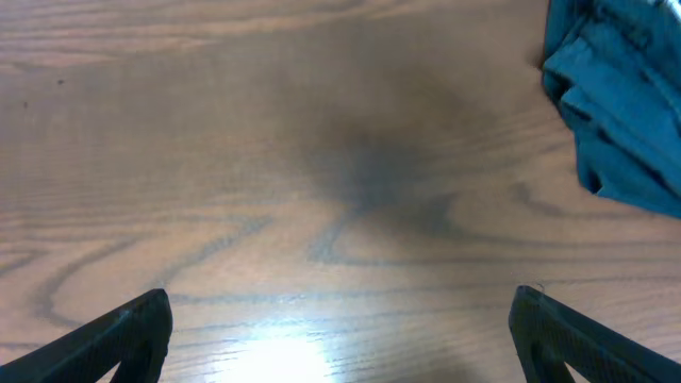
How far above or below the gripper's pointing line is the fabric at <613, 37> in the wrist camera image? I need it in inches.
up by 2.7 inches

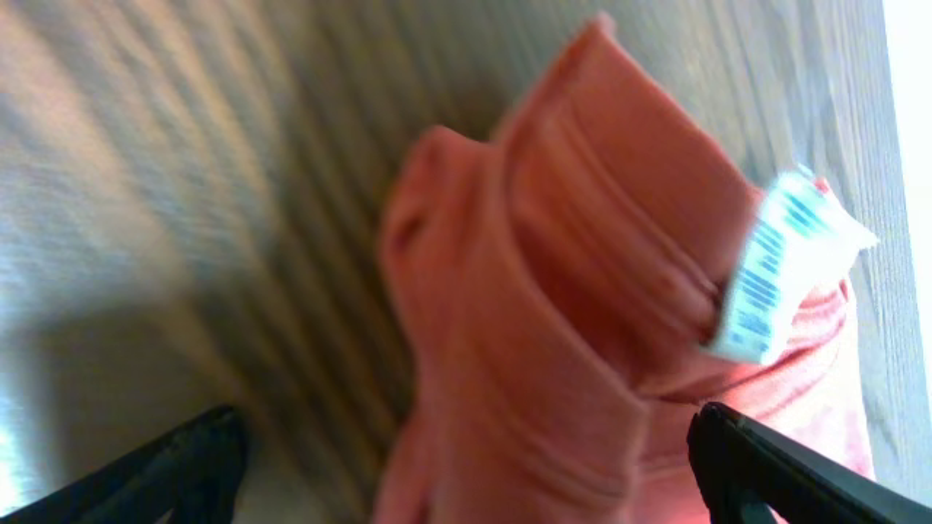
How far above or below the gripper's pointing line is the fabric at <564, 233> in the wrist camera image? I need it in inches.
up by 1.6 inches

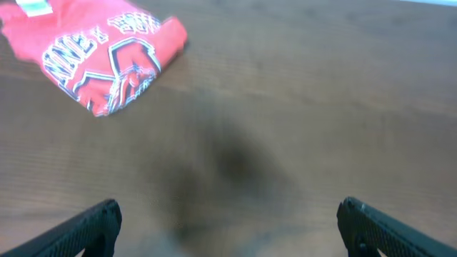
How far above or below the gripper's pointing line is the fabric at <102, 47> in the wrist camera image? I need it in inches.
up by 1.3 inches

